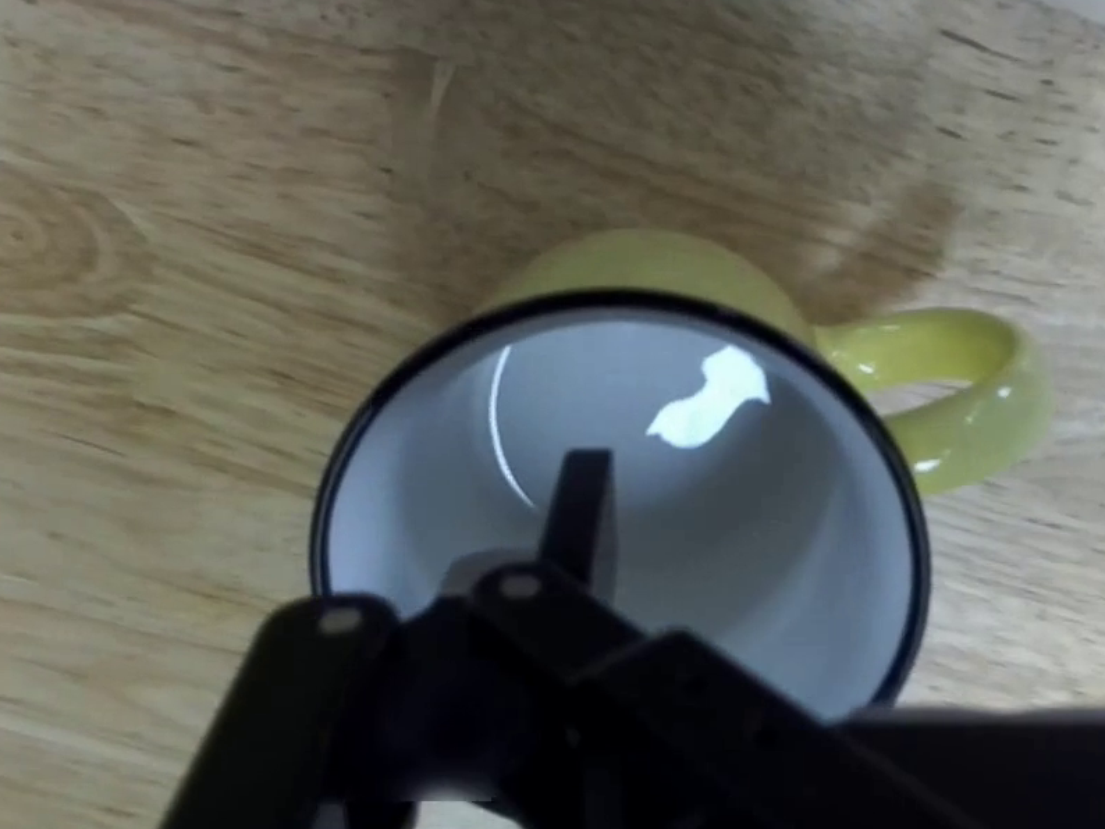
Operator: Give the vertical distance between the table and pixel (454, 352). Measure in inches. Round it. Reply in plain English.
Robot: It's 3 in up.
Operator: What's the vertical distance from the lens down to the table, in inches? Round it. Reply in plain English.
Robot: It's 9 in up.
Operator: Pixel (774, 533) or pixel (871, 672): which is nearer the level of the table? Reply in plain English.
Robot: It's pixel (774, 533).
